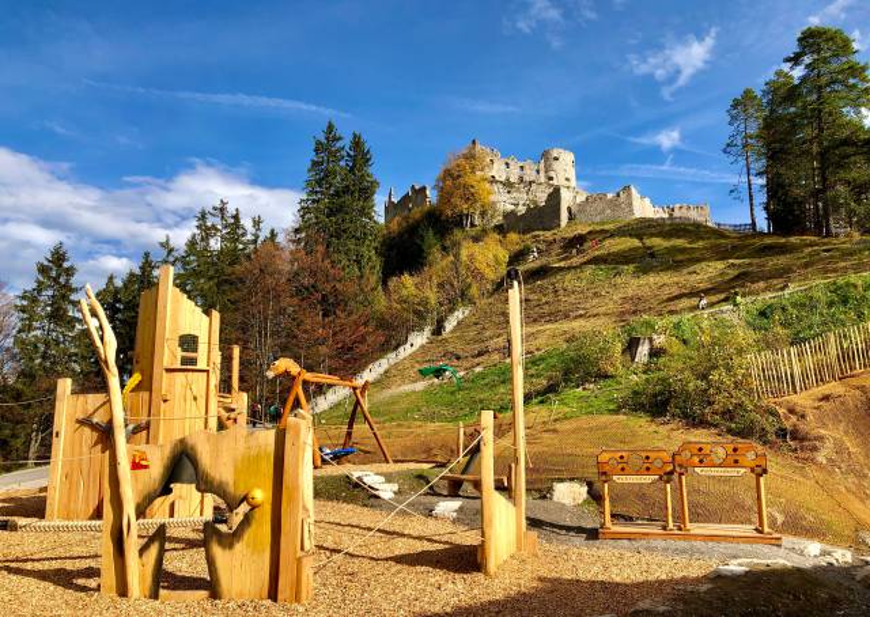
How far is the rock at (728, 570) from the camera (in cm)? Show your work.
Edge pixels: (713, 570), (749, 570)
True size ≈ 33.7 cm
Apparent size = 749 − 713 = 36 px
Focal length ≈ 630 px
Distance = focal length × true size ÷ apparent size = 630 × 33.7 ÷ 36 = 589.8 cm
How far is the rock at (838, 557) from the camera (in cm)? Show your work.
Edge pixels: (820, 555), (853, 558)
True size ≈ 41.3 cm
Apparent size = √((853 − 820)² + (558 − 555)²) = 33 px
Distance = focal length × true size ÷ apparent size = 630 × 41.3 ÷ 33 = 788.5 cm
